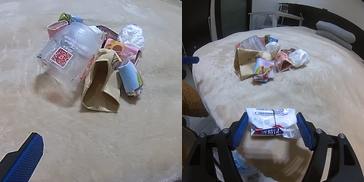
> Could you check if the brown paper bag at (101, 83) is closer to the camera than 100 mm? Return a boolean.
False
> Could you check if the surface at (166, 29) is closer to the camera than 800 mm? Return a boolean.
True
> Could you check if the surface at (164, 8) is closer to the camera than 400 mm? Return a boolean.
False
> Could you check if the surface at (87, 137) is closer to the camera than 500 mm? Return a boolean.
True
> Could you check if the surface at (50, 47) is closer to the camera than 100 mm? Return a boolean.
False
